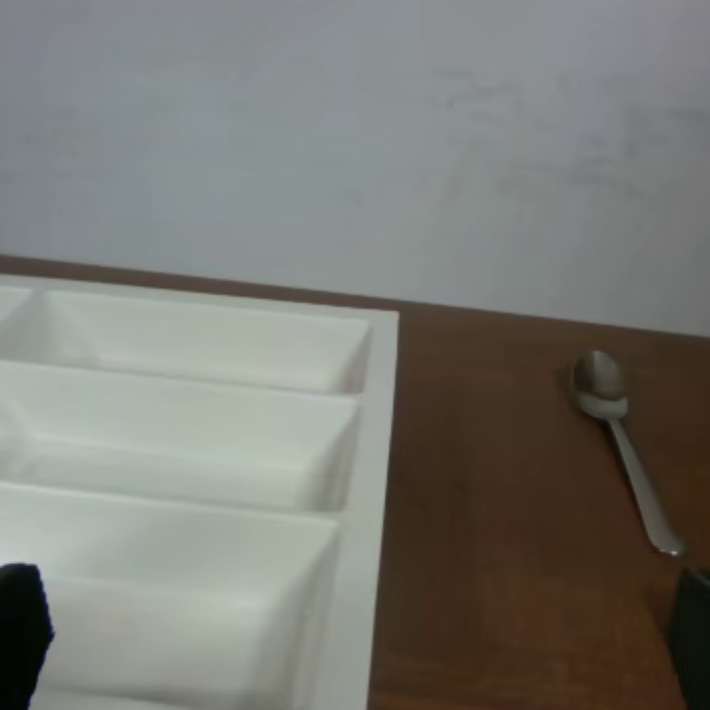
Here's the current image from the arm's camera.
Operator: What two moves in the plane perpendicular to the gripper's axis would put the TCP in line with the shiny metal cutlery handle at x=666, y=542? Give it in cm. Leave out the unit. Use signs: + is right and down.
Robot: (17.3, 16.9)
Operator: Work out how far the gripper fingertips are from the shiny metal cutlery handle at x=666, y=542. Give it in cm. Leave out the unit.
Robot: 32.2
